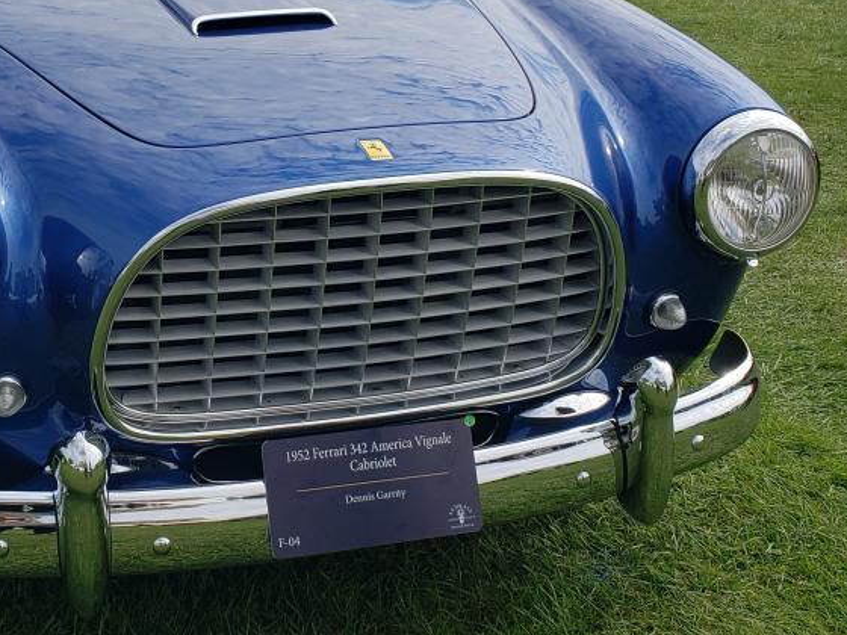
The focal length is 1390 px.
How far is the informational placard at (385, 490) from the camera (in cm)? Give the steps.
Endpoints: (266, 503), (477, 477)
Real size ≈ 37.8 cm
Size in the image = √((477 − 266)² + (503 − 477)²) = 213 px
Distance from the camera = focal length × real size / size in the image = 1390 × 37.8 / 213 = 246.7 cm
